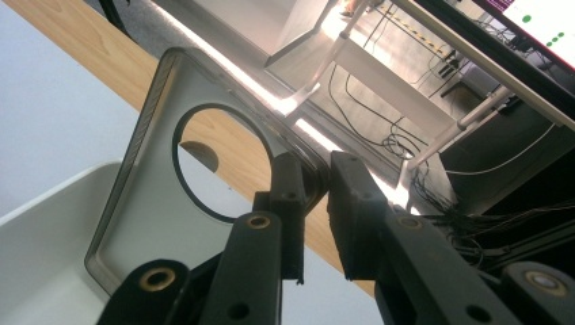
Depth to pixel x=213, y=98, please. Tell me briefly.
=> Close to 10.5cm.
Report the depth value at pixel x=361, y=146. Tell me briefly.
=> Roughly 164.1cm.
Compare the depth of pixel x=355, y=267 and pixel x=44, y=38. Which is farther? Answer in a sentence.
=> Pixel x=44, y=38 is deeper.
Camera distance of pixel x=503, y=233? Answer in a sentence.
=> Its depth is about 126.3cm.
Give the range difference of pixel x=113, y=142 relative to pixel x=82, y=184. Answer in a sentence.
=> That's about 12.3cm.
how far is pixel x=361, y=146 from pixel x=113, y=142 in real life
Tell me briefly.
=> Approximately 149.0cm.
Work out how far pixel x=503, y=233 is from pixel x=82, y=184. Tell me briefly.
=> Around 155.5cm, point to point.
